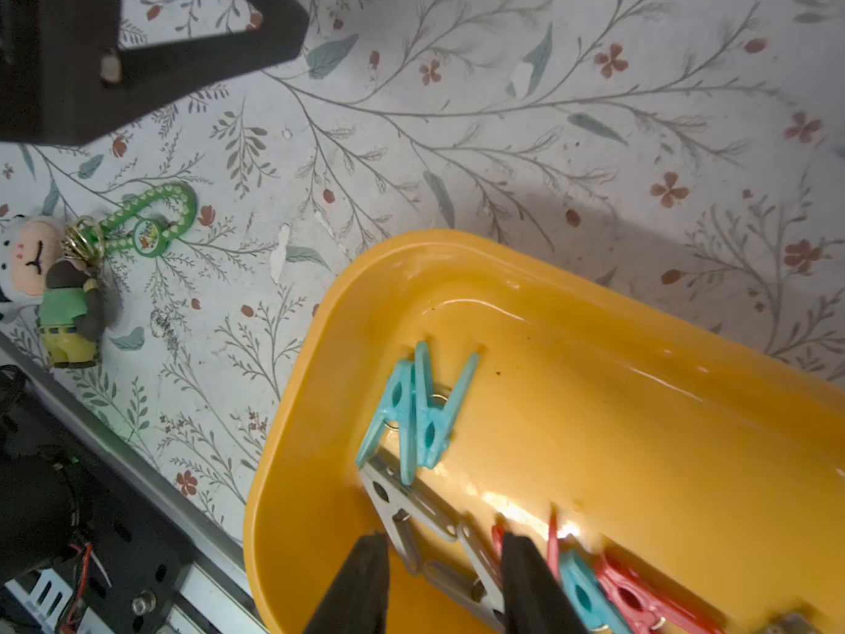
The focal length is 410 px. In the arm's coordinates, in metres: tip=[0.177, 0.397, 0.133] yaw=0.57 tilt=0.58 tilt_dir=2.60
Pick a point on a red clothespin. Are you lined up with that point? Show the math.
Red clothespin: pixel (646, 609)
Going straight down, the gripper lands at: (507, 452)
Gap right in the image ≈ 0.060 m
Gap up in the image ≈ -0.057 m
Image right, in the arm's axes = (cos(yaw), sin(yaw)) = (cos(0.57), sin(0.57)) = (0.842, 0.540)
Image up, in the arm's axes = (-sin(yaw), cos(yaw)) = (-0.540, 0.842)
Move = gap right × image right + gap up × image up = 0.060 × (0.842, 0.540) + (-0.057) × (-0.540, 0.842) = (0.081, -0.016) m
New position = tip + move = (0.177, 0.397) + (0.081, -0.016) = (0.258, 0.381) m
Distance to move = √(0.081² + (-0.016)²) = 0.083 m
Lined up (within 0.02 m)? 0.083 ≥ 0.02, so no
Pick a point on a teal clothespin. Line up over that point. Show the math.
Teal clothespin: pixel (596, 612)
Going straight down, the gripper lands at: (507, 452)
Gap right in the image ≈ 0.039 m
Gap up in the image ≈ -0.061 m
Image right, in the arm's axes = (cos(yaw), sin(yaw)) = (cos(0.57), sin(0.57)) = (0.842, 0.540)
Image up, in the arm's axes = (-sin(yaw), cos(yaw)) = (-0.540, 0.842)
Move = gap right × image right + gap up × image up = 0.039 × (0.842, 0.540) + (-0.061) × (-0.540, 0.842) = (0.066, -0.030) m
New position = tip + move = (0.177, 0.397) + (0.066, -0.030) = (0.243, 0.367) m
Distance to move = √(0.066² + (-0.030)²) = 0.072 m
Lined up already (within 0.02 m)? 0.072 ≥ 0.02, so no
